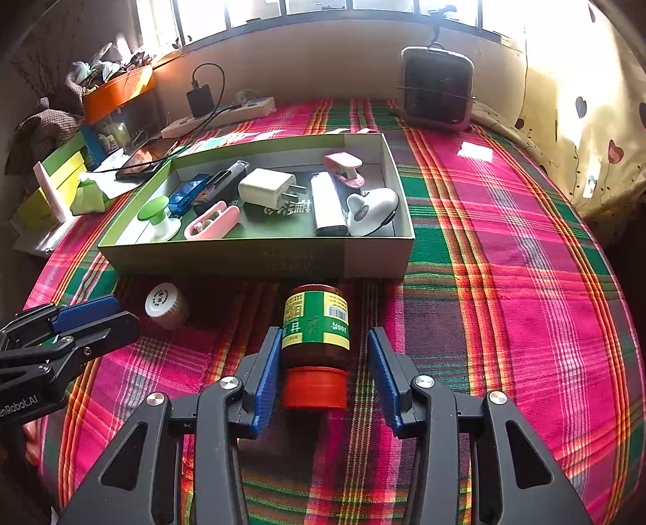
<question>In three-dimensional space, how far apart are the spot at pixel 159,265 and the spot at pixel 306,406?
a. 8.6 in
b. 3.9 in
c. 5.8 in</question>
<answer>c.</answer>
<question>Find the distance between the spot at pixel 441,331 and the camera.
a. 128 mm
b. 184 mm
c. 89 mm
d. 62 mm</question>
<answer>a.</answer>
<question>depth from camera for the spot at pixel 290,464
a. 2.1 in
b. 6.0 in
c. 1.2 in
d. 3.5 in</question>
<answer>d.</answer>
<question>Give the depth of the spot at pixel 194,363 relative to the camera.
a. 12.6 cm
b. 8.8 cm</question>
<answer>a.</answer>
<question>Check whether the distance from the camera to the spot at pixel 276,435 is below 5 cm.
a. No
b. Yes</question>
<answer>a.</answer>
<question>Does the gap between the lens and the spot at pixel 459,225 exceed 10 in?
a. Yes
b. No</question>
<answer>b.</answer>
